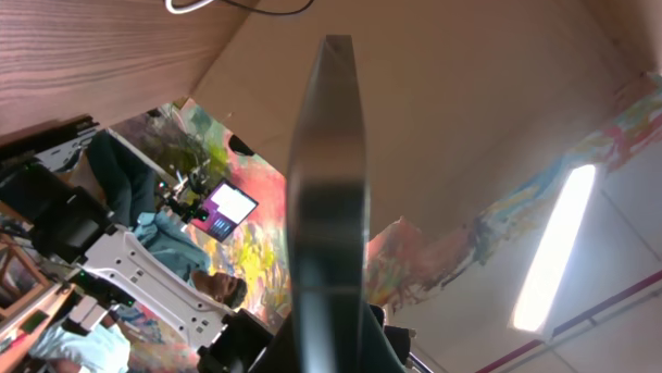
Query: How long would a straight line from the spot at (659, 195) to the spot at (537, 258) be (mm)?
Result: approx. 885mm
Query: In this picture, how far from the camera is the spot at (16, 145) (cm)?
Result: approx. 45.3cm
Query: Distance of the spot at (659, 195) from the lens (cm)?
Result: approx. 213.9cm
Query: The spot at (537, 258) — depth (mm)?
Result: approx. 2087mm
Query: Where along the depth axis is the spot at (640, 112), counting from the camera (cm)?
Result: approx. 226.2cm
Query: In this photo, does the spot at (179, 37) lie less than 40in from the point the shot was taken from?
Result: yes
